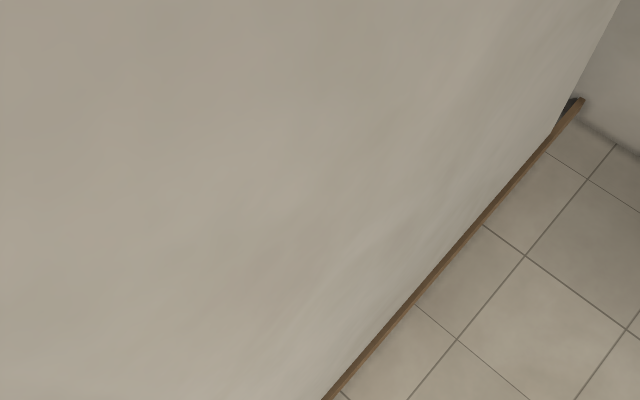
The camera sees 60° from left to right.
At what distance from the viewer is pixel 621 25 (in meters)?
1.749

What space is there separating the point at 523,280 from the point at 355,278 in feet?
3.676

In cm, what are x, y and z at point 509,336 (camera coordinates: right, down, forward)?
(65.3, 47.0, 192.3)

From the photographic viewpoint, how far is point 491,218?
2097 millimetres

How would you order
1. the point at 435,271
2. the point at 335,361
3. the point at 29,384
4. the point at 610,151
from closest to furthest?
the point at 29,384 < the point at 335,361 < the point at 435,271 < the point at 610,151

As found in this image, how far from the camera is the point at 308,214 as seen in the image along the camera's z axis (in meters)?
0.683

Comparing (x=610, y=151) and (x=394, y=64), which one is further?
(x=610, y=151)

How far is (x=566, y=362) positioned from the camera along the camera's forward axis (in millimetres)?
1869

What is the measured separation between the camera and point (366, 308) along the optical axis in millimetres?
1395

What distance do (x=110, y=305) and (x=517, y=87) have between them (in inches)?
37.41

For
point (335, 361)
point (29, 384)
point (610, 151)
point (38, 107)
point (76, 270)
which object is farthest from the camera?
point (610, 151)

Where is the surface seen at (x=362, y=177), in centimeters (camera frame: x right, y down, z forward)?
(5.7, -3.0, 75.2)

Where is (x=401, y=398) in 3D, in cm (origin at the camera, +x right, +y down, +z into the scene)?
(27.5, 66.9, 188.2)

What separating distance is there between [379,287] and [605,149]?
1.316m

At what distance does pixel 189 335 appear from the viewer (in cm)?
63.3

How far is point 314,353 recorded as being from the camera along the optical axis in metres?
1.245

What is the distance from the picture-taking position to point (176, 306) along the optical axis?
56.1 cm

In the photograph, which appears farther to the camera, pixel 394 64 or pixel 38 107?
pixel 394 64

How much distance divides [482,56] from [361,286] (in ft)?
1.821

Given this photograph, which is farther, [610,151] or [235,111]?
[610,151]

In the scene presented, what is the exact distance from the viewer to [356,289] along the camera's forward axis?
1.165 metres

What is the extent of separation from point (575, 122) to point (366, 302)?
137.2 centimetres

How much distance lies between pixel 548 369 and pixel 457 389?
0.311 metres
